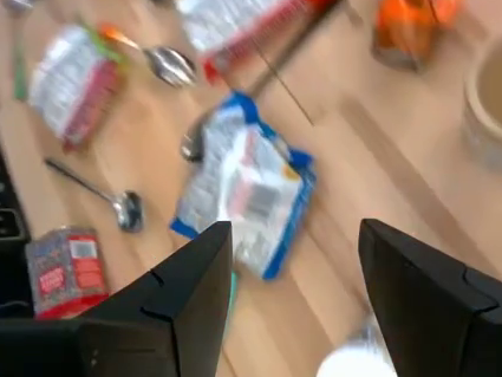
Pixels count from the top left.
sideways offset the blue bag at x=245, y=196 vs gripper
Give it in inches. -> 1.1 inches to the left.
How much farther forward along the gripper's axis is the blue bag at x=245, y=196 than the fingertips? Give it in inches. -> 6.8 inches.
